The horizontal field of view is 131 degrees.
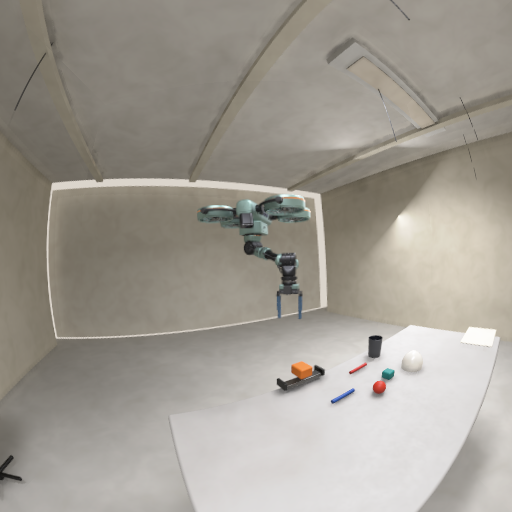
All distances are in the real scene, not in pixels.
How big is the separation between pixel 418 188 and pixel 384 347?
320.4cm

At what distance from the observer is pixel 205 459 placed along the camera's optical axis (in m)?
0.464

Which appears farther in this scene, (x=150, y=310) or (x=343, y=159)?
(x=150, y=310)

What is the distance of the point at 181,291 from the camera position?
4295mm

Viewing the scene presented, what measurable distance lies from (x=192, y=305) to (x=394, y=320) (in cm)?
401.7

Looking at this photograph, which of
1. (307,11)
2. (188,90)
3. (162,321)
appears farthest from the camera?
(162,321)

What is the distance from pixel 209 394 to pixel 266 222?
1818 millimetres

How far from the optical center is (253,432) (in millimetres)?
604

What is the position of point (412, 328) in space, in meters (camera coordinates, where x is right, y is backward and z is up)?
(1.214, -1.373, -0.563)

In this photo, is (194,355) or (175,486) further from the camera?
(194,355)

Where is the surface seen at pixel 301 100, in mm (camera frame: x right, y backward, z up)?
(463, -1859, 1583)

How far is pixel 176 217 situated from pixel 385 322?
468.3cm

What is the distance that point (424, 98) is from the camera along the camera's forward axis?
1.448m

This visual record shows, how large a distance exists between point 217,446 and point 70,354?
11.729 ft

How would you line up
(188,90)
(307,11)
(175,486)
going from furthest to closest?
(188,90) → (175,486) → (307,11)

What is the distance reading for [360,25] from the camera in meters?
0.830

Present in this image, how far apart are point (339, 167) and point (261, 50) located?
2.529 metres

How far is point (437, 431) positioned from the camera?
38.9cm

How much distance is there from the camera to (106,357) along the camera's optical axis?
8.617ft

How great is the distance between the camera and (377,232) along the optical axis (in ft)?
12.829

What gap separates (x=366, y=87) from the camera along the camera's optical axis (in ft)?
4.734

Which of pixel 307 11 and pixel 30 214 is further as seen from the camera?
pixel 30 214

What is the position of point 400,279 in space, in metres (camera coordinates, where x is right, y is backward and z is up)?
(2.630, -3.463, -0.428)
